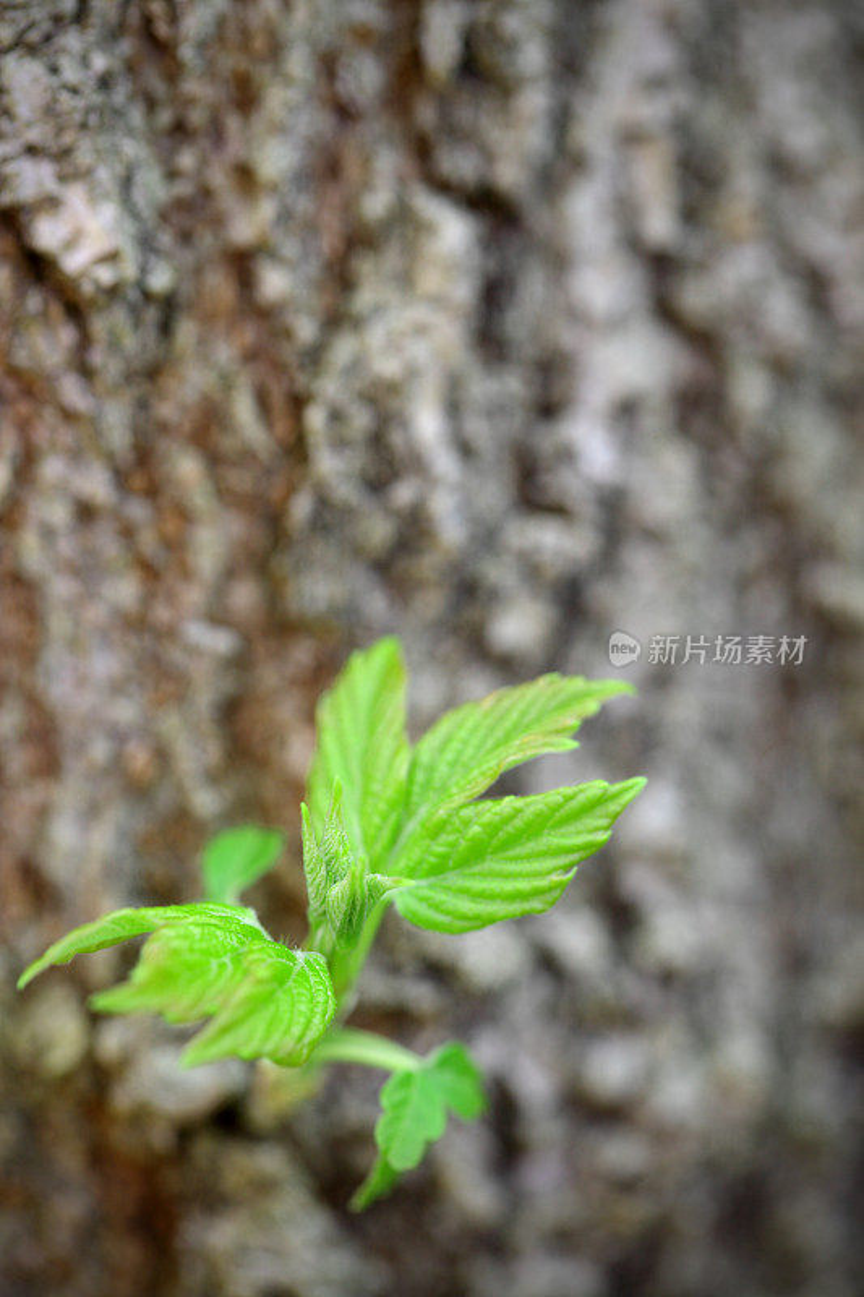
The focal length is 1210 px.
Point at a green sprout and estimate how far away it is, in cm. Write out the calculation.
Location: (368, 873)
Edges: (183, 1062), (621, 683)
Apparent span = √((621 - 183)² + (1062 - 683)²) = 579 px
Physical span ≈ 8.1 cm
Depth = focal length × physical span / apparent span = 1210 × 8.1 / 579 = 16.9 cm
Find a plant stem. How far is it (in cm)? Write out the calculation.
Location: (365, 1051)
Edges: (318, 1044), (422, 1059)
Apparent span = √((422 - 318)² + (1059 - 1044)²) = 105 px
Physical span ≈ 1.7 cm
Depth = focal length × physical span / apparent span = 1210 × 1.7 / 105 = 19.6 cm
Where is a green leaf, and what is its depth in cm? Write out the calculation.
Location: (211, 980)
Edges: (59, 941), (331, 1018)
Apparent span = √((331 - 59)² + (1018 - 941)²) = 283 px
Physical span ≈ 3.5 cm
Depth = focal length × physical span / apparent span = 1210 × 3.5 / 283 = 15.0 cm
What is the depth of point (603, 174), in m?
0.246
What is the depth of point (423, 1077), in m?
0.190
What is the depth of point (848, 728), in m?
0.290
